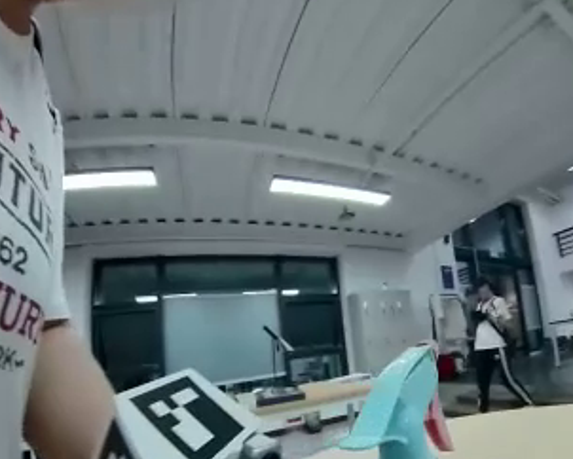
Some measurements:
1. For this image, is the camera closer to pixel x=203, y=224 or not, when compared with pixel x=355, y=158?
No
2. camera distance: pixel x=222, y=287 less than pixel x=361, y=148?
No
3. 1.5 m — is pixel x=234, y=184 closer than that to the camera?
No
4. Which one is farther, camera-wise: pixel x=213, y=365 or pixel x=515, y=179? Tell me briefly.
Pixel x=213, y=365 is the farther one.
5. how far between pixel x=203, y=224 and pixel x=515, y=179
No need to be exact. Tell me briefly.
About 3.9 m.
